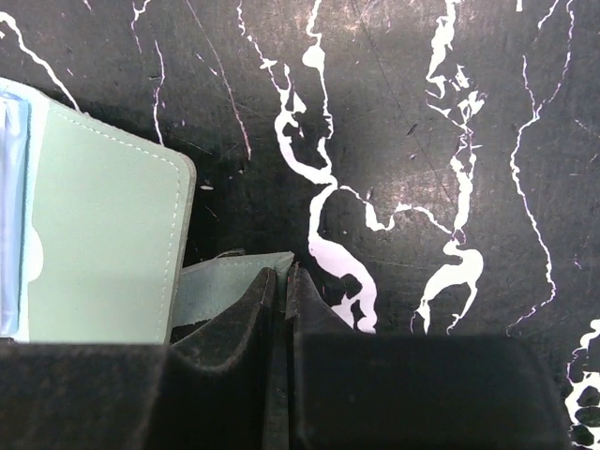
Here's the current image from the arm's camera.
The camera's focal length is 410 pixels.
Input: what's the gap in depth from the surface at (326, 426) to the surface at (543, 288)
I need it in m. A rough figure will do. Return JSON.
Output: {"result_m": 0.12}
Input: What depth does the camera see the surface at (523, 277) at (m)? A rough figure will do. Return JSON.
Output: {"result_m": 0.15}
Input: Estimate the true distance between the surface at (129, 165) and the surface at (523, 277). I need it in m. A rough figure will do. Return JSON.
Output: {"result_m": 0.14}
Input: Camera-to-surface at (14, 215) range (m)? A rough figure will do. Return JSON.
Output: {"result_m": 0.14}
